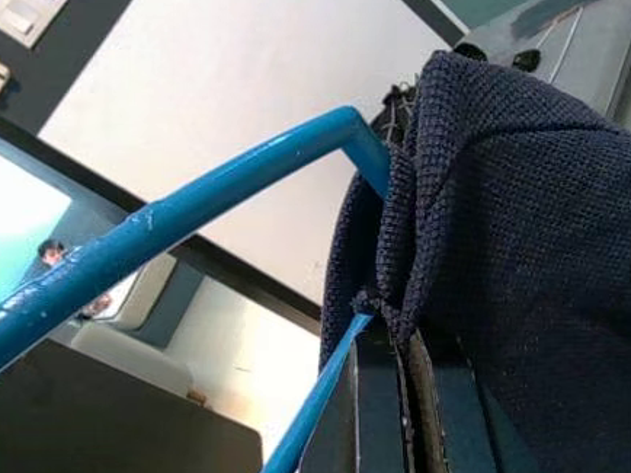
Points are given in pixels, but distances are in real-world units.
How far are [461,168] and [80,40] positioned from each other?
3.498ft

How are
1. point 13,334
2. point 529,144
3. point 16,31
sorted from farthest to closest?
point 16,31 → point 529,144 → point 13,334

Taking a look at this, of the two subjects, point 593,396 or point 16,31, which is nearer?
point 593,396

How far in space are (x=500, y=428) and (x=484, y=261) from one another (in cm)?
3.3

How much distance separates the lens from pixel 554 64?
3.123ft

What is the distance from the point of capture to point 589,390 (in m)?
0.110

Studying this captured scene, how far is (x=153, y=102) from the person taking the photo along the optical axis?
3.462 feet

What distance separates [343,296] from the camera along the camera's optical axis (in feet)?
0.378

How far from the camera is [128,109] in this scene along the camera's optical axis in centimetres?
103.9

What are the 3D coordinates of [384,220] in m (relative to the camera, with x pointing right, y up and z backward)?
(0.012, 0.003, -0.101)

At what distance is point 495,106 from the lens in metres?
0.103

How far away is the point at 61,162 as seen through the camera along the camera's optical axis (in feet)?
3.294

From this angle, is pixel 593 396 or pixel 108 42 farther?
pixel 108 42

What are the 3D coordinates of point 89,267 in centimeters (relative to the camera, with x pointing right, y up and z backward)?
(-2.8, -0.4, -7.5)

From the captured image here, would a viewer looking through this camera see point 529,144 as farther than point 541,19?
No

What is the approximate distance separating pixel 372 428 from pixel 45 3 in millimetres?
1114

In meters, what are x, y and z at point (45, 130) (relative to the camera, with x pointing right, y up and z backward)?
(-0.442, 0.173, -0.990)

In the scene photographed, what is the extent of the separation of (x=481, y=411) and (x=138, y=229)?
52mm

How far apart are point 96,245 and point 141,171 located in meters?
1.002

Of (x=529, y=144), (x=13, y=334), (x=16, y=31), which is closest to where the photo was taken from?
(x=13, y=334)

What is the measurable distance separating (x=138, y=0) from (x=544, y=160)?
43.58 inches

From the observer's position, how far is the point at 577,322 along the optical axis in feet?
0.359

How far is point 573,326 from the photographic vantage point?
0.359 ft
